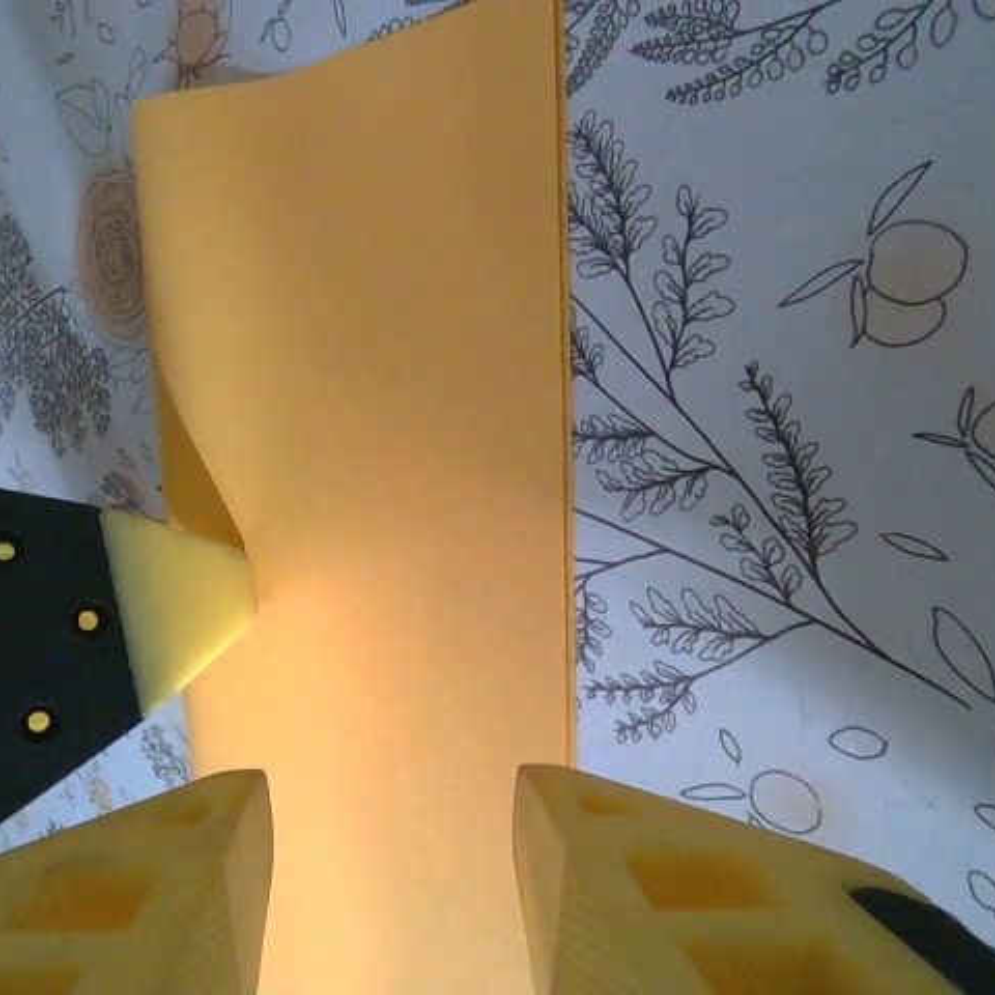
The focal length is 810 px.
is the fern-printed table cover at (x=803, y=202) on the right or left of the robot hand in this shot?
right
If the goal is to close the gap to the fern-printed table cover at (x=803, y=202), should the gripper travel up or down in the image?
up
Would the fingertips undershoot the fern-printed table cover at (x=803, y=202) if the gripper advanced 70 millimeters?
no
